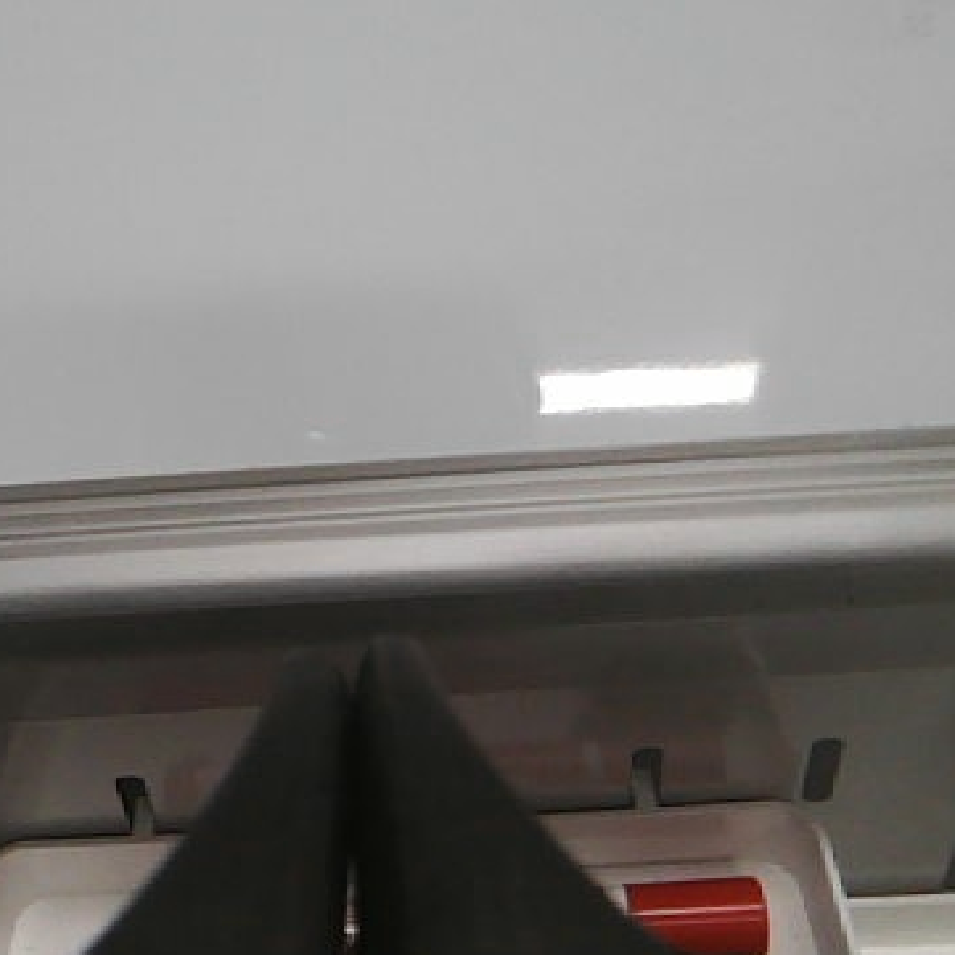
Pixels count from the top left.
1. Taking the ledge at (350, 514) as the fixed target, in which direction, right or left, must the white tray at (46, 919) travel within the frame?
Right.
2. To move toward the white tray at (46, 919), should the gripper go up or down in the image?
Down.
3. Would the gripper fingertips be able to reach the red-capped marker at (699, 908) by moving at most 18 inches in a straight line? True or false?
True.
